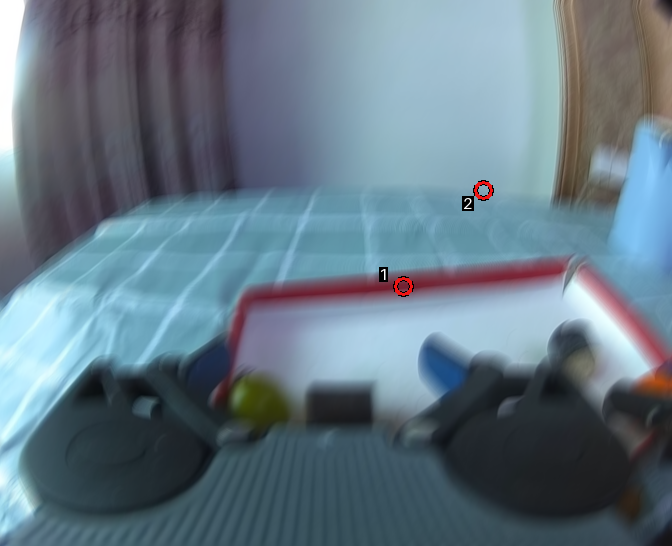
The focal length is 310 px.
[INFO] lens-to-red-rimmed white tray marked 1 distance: 242 mm
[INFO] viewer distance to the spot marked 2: 974 mm
